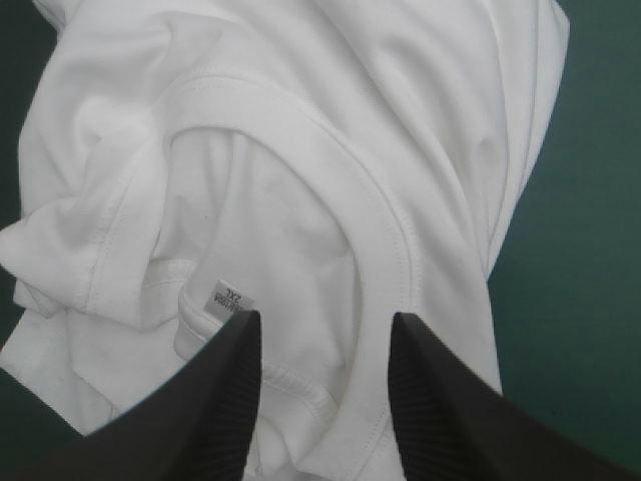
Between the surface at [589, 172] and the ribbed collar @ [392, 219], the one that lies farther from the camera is the surface at [589, 172].
